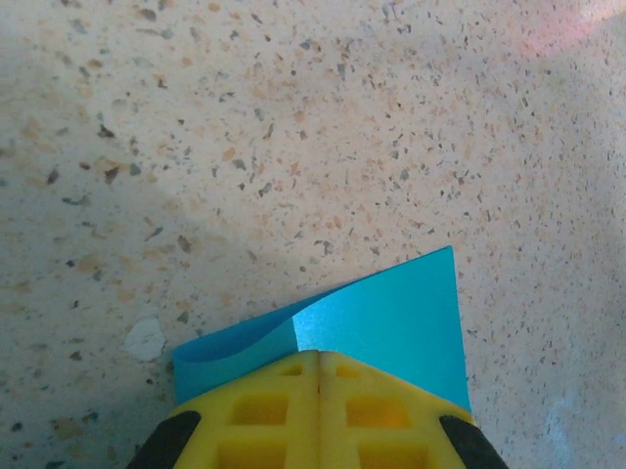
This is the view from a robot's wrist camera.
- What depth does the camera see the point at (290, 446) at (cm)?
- The camera is 5.6 centimetres from the point at (290, 446).
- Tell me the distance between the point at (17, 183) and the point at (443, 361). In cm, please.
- Close to 12.4 centimetres.
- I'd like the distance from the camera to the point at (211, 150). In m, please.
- Roughly 0.081 metres.
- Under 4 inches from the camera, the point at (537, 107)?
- no
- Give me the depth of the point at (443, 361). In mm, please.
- Roughly 127 millimetres.
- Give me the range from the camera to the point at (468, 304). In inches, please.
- I'd say 5.3 inches.
